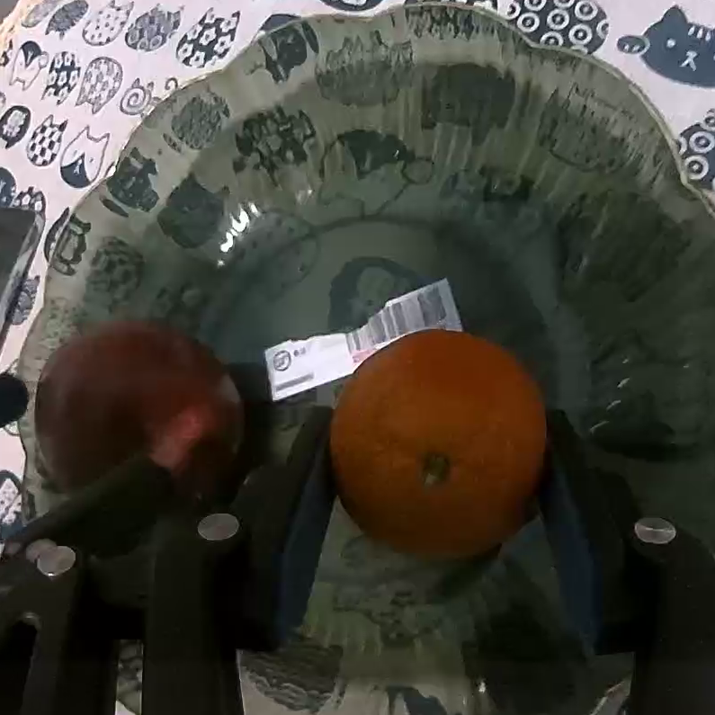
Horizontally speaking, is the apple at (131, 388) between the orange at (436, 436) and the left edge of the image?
yes
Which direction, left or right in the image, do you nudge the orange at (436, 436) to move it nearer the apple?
left
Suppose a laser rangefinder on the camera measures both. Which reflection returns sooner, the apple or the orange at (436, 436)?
the orange
